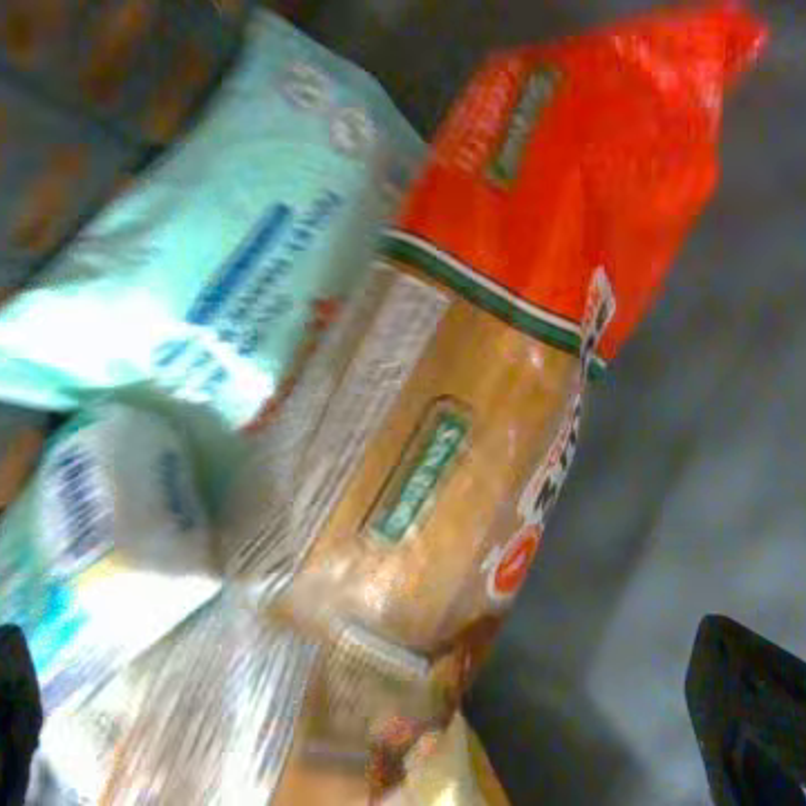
1. Q: in the gripper's frame, how should the end effector translate to align with the pale green pack at (186, 247)? A rough figure will do.
44mm to the left, then 28mm up.
2. So how far away from us is the pale green pack at (186, 247) in this picture? A rough figure will do.
181mm.
